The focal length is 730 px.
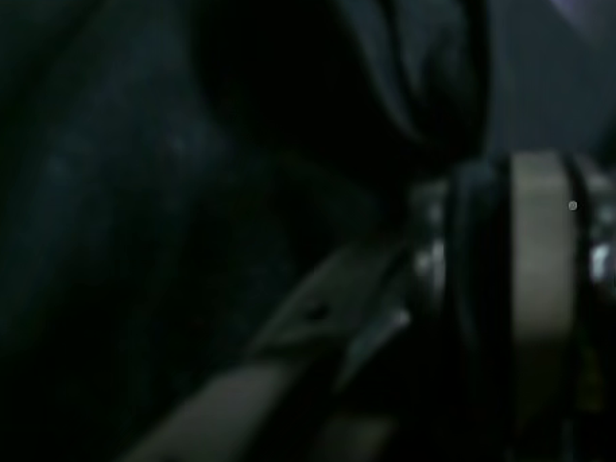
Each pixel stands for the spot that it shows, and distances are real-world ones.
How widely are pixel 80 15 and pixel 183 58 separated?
2.2 cm

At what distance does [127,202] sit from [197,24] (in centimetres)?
3.5

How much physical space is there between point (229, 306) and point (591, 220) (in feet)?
0.229

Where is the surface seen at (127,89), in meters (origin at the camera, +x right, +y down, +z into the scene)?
(-0.031, -0.025, 0.143)

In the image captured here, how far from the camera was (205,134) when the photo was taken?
0.145 meters

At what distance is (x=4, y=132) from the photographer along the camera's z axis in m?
0.142

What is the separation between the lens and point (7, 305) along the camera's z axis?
0.135 m

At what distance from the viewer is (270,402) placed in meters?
0.073

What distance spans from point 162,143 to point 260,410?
8.1cm

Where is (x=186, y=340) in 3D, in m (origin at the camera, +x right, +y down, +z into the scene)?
(-0.020, 0.019, 0.138)

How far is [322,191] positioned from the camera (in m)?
0.143

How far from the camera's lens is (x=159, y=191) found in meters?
0.143

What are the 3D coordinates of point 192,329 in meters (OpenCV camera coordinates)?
(-0.019, 0.017, 0.138)

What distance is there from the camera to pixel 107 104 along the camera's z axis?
142mm

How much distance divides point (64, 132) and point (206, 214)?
27 millimetres

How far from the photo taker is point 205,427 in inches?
2.82

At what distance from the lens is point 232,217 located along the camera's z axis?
5.66 inches
